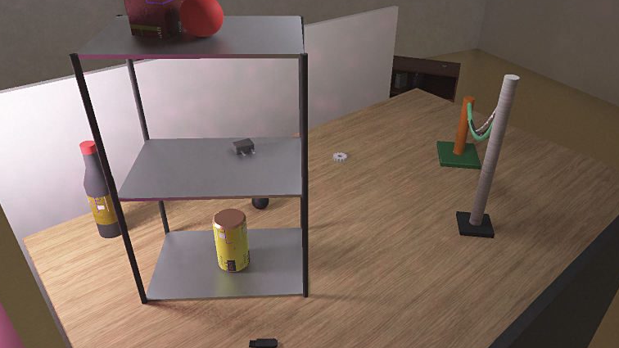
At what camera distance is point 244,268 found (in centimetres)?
97.1

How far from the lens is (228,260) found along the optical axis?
0.941 m

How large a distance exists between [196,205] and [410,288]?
1.853ft

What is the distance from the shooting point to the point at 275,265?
3.208 ft

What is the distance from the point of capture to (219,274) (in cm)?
95.8

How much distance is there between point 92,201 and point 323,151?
64.6 cm

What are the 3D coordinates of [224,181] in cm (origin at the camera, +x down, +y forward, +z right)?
(1.3, 81.1, -14.9)

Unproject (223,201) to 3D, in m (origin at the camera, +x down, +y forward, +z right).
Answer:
(0.071, 1.176, -0.218)

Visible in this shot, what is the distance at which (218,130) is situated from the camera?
4.780 ft

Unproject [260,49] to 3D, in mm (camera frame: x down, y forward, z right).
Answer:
(-179, 657, -70)

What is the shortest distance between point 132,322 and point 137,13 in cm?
55.1

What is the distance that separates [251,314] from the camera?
87.9 centimetres

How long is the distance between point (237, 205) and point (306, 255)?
14.49 inches

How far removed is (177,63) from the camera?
1.272 m

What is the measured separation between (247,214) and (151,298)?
1.021ft

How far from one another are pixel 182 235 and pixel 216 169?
0.290m

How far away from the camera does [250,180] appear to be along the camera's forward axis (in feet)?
2.666

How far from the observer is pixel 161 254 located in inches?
39.73
